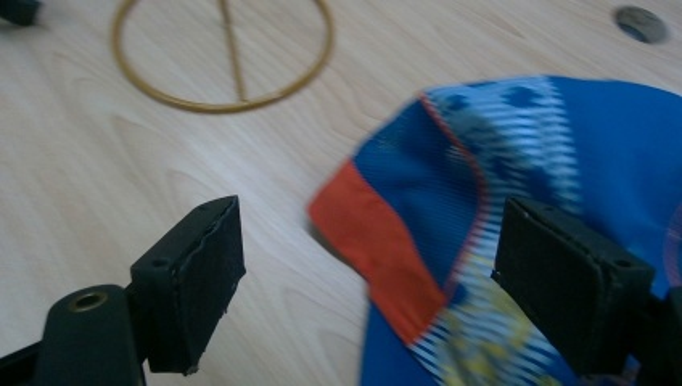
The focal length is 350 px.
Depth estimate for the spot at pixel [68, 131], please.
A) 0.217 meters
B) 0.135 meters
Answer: A) 0.217 meters
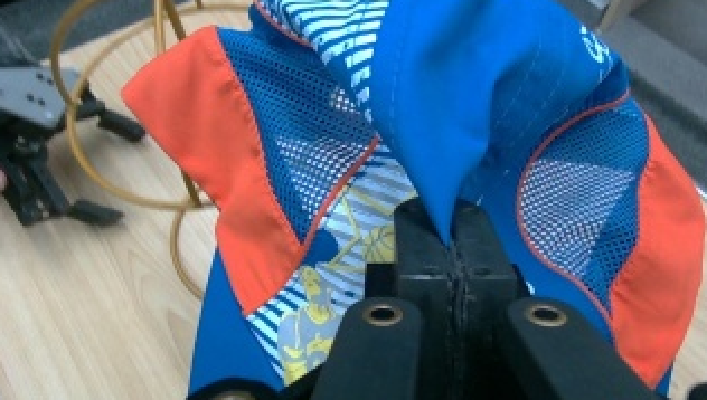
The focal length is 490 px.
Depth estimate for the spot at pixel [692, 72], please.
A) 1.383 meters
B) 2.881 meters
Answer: A) 1.383 meters
